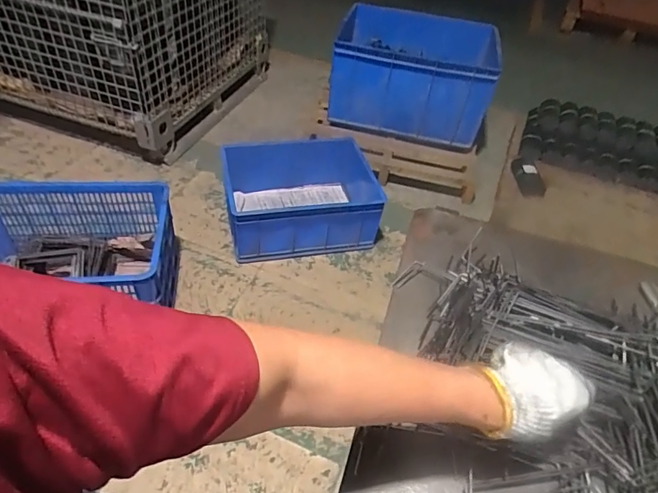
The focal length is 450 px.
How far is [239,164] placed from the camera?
1.809 metres

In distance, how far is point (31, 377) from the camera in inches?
6.83

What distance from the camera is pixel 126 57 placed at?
1571 mm

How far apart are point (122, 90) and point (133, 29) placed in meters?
0.237

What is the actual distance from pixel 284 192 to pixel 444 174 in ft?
2.257

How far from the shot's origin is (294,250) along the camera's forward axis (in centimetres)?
162.5

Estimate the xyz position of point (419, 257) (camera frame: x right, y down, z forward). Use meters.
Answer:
(0.135, 0.016, 0.687)

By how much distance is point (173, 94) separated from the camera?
6.237 ft

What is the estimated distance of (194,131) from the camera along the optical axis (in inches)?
82.33

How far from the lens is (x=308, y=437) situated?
3.863 feet

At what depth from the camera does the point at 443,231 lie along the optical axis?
72.6 cm

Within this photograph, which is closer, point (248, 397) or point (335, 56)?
point (248, 397)

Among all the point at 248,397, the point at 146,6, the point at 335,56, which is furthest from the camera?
the point at 335,56

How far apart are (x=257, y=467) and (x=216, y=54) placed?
1.744 meters

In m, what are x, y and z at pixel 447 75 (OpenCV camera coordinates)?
(0.469, -0.679, 1.809)

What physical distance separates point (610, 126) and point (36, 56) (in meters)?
2.384

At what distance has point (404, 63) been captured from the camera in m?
1.761

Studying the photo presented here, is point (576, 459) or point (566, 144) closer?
point (576, 459)

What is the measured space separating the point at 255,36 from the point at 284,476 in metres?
2.056

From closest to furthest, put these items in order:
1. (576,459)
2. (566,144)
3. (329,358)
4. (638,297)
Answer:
(329,358)
(576,459)
(638,297)
(566,144)

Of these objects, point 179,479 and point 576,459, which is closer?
point 576,459

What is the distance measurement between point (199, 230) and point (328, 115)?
878 mm

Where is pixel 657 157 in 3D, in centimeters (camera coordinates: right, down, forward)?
(136.0, -37.1, 192.1)
